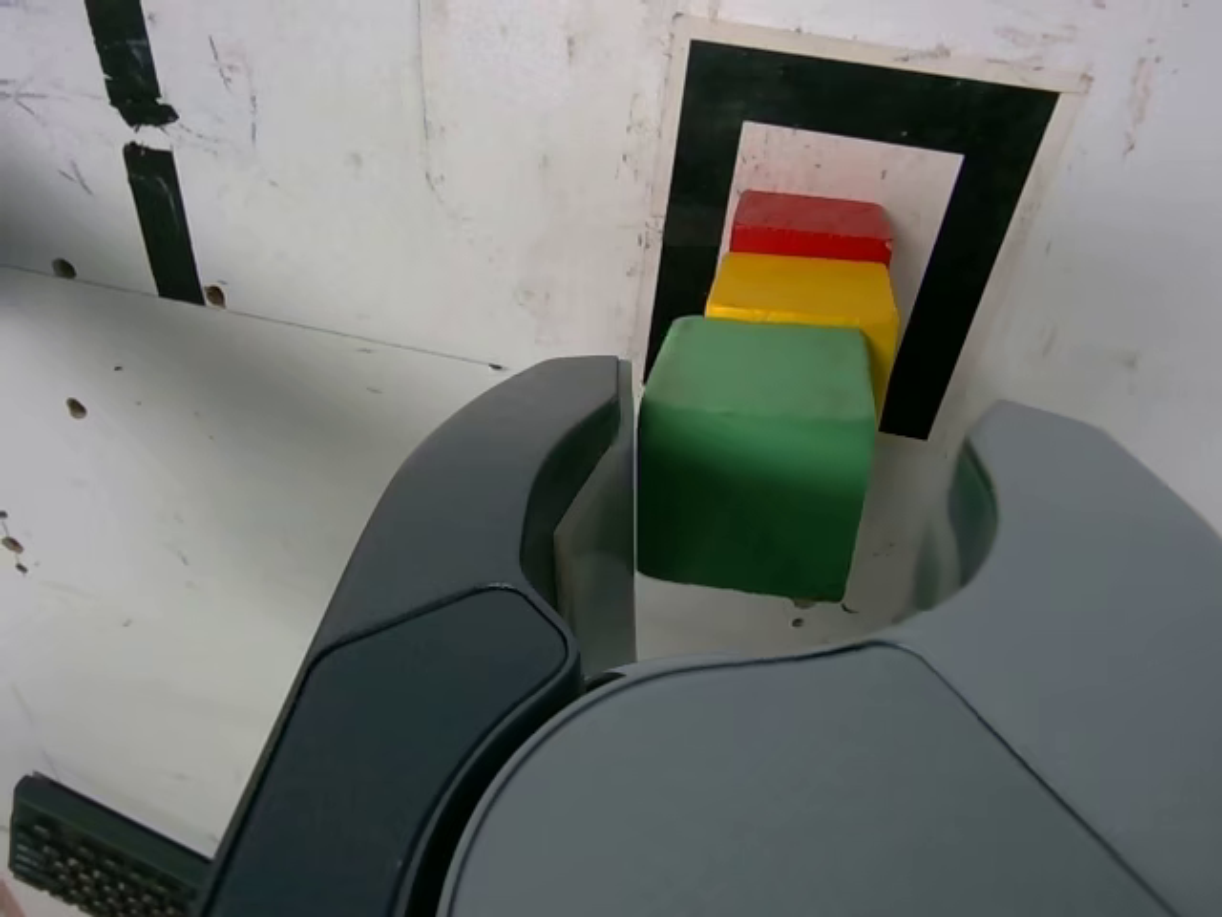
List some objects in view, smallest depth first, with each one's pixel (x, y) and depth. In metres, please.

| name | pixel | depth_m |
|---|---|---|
| yellow block | [747, 287] | 0.162 |
| red block | [762, 222] | 0.189 |
| black keyboard | [65, 845] | 0.497 |

